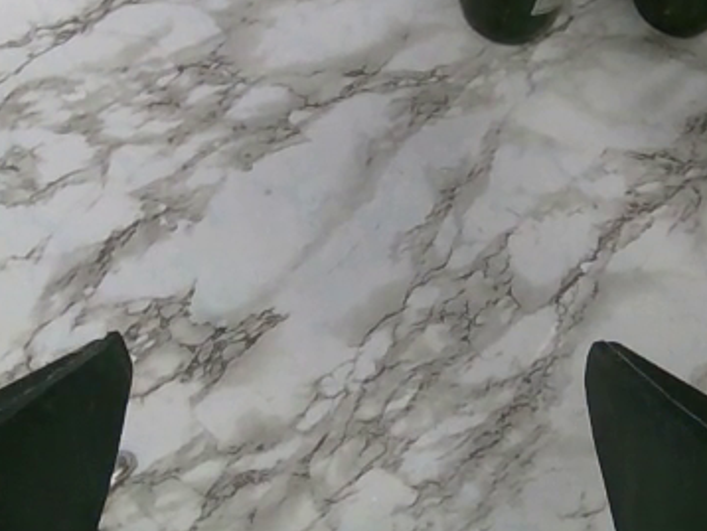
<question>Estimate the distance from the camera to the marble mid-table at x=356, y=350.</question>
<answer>About 45.3 centimetres</answer>
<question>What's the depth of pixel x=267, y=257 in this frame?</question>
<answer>About 47.2 centimetres</answer>
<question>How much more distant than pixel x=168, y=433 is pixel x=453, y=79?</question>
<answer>About 10.5 centimetres</answer>
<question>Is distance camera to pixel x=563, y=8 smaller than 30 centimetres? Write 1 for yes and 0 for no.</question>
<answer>0</answer>
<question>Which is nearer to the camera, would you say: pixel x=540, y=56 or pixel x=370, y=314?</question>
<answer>Pixel x=370, y=314</answer>
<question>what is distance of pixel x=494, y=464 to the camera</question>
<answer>About 43.4 centimetres</answer>
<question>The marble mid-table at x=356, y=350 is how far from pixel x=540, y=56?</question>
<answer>About 25.6 centimetres</answer>
